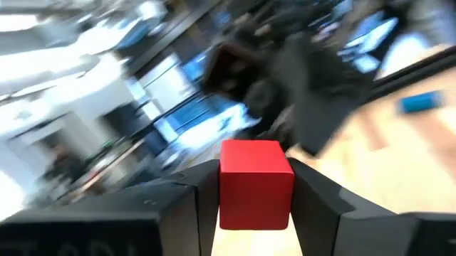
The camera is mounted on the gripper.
[request] if the fingers only open to 5.7 cm, is the red block at (257, 174) narrow enough for them?
[reply] yes
[request] The red block at (257, 174) stays where it is. Does the blue cylinder need to move up or down in the image to get there?
[reply] down
[request] Toward the red block at (257, 174): must the blue cylinder shift left or right in the frame?
[reply] left
[request] Is the red block at (257, 174) supposed to come closer to the camera or go farther from the camera to get to the blue cylinder?
[reply] farther
